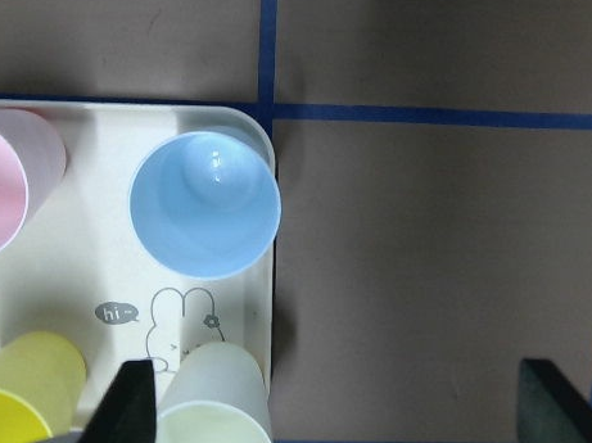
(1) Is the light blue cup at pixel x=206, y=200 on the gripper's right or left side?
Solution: left
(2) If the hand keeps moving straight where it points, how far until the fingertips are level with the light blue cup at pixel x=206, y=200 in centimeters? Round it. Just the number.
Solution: 20
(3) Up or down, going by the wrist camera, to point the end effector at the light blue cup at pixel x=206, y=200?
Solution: up
